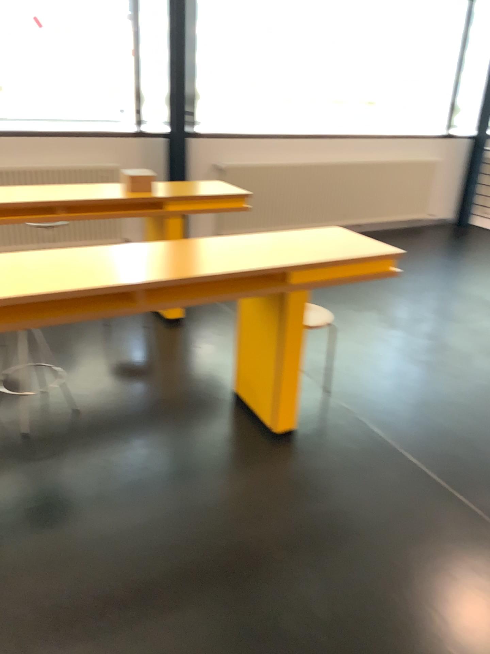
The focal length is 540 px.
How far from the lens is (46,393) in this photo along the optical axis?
285 centimetres

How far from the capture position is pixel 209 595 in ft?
5.88

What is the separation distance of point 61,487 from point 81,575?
463 millimetres

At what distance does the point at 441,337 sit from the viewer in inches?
153

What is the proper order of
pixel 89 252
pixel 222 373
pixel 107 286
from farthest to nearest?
pixel 222 373
pixel 89 252
pixel 107 286

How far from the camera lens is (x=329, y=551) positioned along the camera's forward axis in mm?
1989

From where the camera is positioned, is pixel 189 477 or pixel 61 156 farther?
pixel 61 156

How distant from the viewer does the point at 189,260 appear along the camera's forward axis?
2.21m

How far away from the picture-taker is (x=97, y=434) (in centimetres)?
256

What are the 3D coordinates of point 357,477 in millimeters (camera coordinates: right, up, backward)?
(502, -699, -2391)

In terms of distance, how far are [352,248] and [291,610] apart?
5.10 ft

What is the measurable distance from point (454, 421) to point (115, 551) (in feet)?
6.07

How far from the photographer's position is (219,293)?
2.13 metres

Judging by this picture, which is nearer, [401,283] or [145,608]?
[145,608]

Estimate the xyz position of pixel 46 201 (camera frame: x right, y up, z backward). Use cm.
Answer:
(-119, 71, -324)

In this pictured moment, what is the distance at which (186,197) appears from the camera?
3625 mm

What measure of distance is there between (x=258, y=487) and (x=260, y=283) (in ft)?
2.84

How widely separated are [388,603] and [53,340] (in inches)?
96.8

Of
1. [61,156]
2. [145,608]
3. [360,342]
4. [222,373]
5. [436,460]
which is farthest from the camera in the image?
[61,156]

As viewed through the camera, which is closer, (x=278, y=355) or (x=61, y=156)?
(x=278, y=355)

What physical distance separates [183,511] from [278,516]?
37cm

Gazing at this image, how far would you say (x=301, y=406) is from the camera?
2.78 m

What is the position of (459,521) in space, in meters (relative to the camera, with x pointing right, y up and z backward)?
(0.87, -0.81, -2.19)
